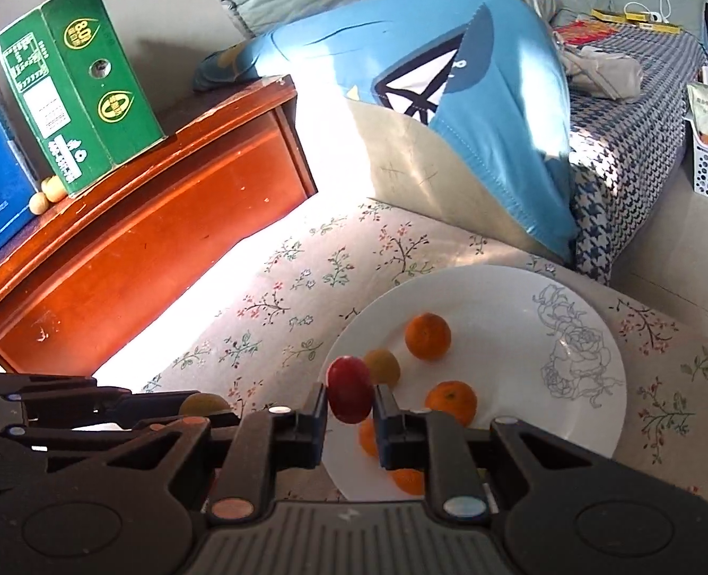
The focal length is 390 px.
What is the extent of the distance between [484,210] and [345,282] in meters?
0.141

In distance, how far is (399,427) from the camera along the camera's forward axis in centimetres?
9.8

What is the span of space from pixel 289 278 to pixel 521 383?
0.798ft

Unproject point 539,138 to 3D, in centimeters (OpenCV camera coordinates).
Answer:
(13.4, -10.9, 25.0)

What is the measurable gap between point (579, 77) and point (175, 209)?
520 mm

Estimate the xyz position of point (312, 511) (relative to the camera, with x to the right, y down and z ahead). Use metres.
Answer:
(-0.007, 0.035, 0.055)

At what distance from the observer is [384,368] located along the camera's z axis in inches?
10.04

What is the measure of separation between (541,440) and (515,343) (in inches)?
7.57

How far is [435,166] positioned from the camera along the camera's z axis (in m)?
0.336

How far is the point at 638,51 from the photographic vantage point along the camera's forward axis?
0.653 m

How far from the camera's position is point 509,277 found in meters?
0.284

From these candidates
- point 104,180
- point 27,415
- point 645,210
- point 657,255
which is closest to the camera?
point 27,415

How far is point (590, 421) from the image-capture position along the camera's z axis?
19.1cm

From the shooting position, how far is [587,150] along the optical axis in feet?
1.168

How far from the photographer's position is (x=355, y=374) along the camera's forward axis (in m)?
0.140

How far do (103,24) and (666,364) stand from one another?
1.753 ft

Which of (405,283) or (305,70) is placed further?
(305,70)

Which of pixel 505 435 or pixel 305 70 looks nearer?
pixel 505 435

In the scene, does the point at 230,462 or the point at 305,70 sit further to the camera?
the point at 305,70

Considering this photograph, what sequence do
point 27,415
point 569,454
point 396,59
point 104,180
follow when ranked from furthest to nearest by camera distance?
point 104,180 → point 396,59 → point 27,415 → point 569,454

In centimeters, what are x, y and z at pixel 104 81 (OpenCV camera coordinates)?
(-23.1, -19.5, 27.9)

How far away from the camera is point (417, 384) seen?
10.13 inches

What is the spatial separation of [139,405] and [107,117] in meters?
0.280
